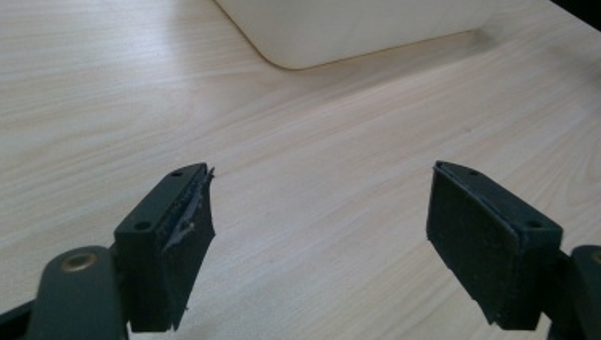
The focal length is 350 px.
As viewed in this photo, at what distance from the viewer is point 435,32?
1.049 ft

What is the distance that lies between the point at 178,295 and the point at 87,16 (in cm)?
23.1

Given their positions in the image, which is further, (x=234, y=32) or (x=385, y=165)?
(x=234, y=32)

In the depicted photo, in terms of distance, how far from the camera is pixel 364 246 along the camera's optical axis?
0.599ft

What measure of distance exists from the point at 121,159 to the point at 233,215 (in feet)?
0.209

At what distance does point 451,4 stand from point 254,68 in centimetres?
18.0

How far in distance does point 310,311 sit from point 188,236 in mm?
95

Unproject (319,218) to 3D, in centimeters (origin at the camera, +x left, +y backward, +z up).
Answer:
(-1.0, -18.5, -2.6)

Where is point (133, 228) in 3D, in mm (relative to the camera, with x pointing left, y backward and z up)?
(32, -66, -11)

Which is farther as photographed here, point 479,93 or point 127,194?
point 479,93

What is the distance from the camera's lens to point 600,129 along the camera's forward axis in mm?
320

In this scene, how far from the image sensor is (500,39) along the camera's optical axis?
0.387m

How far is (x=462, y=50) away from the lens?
34.3 centimetres

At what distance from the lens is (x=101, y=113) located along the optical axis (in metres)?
0.184

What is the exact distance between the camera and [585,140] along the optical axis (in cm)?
30.3

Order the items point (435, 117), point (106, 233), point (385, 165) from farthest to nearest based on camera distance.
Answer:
point (435, 117) → point (385, 165) → point (106, 233)

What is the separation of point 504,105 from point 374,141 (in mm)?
150

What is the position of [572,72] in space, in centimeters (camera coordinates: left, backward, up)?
(-29.4, -38.2, 10.5)

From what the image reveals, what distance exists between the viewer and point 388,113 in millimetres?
252

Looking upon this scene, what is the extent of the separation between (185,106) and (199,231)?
0.437 feet

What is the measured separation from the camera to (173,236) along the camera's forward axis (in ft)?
0.239

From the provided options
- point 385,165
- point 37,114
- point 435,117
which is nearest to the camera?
point 37,114

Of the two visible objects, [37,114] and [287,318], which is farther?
[37,114]
